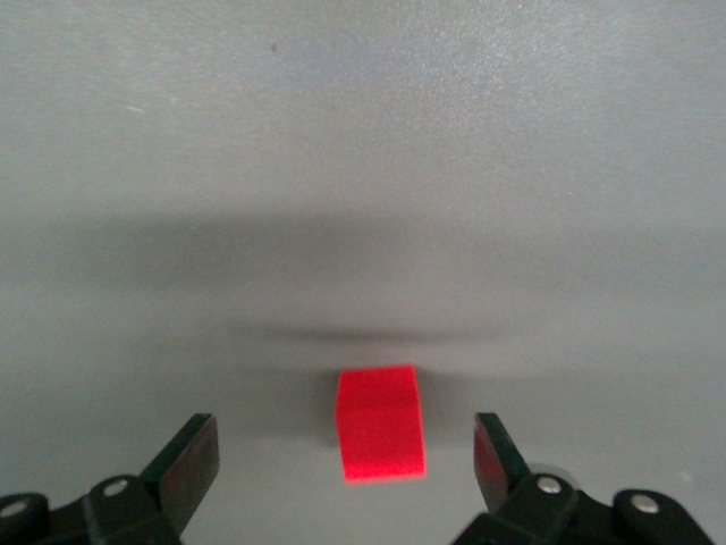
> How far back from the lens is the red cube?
17.9 centimetres.
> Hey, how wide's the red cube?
3.4 centimetres.
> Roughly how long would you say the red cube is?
4.9 centimetres.
